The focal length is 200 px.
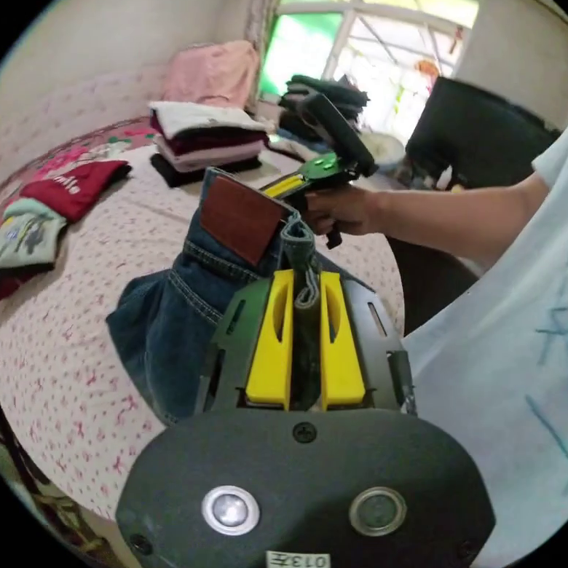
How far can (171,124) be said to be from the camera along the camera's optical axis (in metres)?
0.478

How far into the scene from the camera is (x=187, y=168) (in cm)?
61.7

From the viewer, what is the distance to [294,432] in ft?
0.157

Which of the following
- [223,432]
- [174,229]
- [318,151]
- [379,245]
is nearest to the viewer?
[223,432]

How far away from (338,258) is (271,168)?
1.975ft

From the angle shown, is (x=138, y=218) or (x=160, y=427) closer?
(x=160, y=427)

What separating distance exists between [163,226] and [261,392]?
58.7 centimetres

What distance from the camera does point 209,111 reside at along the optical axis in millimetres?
589

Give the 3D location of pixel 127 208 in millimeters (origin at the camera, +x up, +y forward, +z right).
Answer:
(232, 531, -515)

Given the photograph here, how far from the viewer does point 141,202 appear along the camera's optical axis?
21.98 inches

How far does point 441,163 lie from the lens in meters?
0.923

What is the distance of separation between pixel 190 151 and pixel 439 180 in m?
1.288

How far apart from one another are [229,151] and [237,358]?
81.2 centimetres

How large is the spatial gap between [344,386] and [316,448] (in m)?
0.025

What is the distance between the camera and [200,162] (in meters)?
0.632

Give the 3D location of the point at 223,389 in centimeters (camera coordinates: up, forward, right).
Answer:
(-3.7, 6.6, -2.2)

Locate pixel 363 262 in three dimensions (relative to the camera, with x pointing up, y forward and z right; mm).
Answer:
(62, 561, 228)

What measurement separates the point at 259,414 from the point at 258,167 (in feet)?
3.166

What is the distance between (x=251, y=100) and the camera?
5.666 ft

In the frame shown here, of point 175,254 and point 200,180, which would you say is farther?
point 200,180

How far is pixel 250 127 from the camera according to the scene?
25.37 inches

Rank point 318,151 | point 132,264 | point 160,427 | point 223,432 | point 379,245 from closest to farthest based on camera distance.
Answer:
1. point 223,432
2. point 160,427
3. point 132,264
4. point 379,245
5. point 318,151
